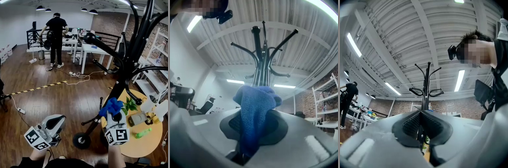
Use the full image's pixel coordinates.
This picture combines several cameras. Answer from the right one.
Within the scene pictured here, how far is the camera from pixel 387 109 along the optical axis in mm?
3181

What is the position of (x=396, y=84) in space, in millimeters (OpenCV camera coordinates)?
(-1751, 2, 2934)

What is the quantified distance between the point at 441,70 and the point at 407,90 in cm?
250.5

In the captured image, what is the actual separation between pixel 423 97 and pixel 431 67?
1792 millimetres

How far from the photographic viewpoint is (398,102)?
3529mm

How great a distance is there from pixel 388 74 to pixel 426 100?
2.89 meters

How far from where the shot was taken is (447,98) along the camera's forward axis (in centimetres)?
279.4

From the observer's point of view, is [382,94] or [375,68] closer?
[375,68]

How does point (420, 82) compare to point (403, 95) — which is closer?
point (420, 82)

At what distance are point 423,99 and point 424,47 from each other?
1.67 metres

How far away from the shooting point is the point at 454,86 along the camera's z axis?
8.806ft

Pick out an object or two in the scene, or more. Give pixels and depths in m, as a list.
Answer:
- rack (427, 86): 0.377 m

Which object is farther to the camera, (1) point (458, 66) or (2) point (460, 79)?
(1) point (458, 66)

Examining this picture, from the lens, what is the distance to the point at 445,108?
2.46m

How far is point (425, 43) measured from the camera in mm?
1314

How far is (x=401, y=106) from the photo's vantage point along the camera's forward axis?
10.440ft

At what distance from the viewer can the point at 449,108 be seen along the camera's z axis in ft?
7.79

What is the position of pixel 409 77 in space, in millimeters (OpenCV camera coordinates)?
(-727, -349, 2459)
